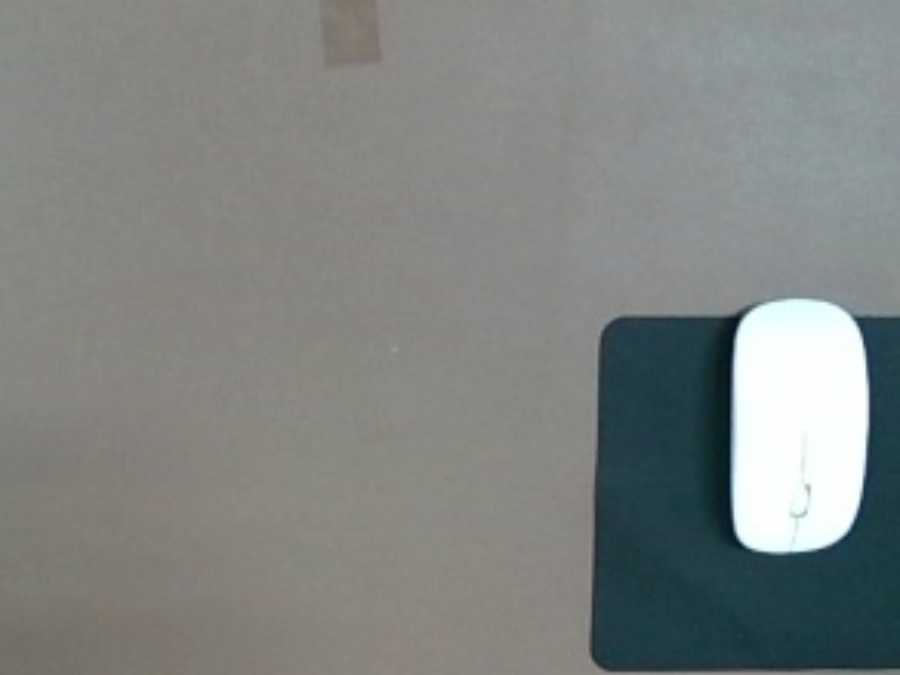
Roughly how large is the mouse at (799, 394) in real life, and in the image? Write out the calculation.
Real span: about 11.0 cm
Edge pixels: (799, 300), (799, 553)
Span in the image = 553 - 300 = 253 px
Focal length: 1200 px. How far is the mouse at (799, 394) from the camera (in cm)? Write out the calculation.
Depth = focal length * real span / span in the image = 1200 * 11.0 / 253 = 52.2 cm
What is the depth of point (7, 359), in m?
0.52
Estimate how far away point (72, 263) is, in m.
0.52
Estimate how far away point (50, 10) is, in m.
0.50
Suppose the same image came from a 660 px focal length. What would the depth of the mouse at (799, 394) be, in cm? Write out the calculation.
Depth = focal length * real span / span in the image = 660 * 11.0 / 253 = 28.7 cm
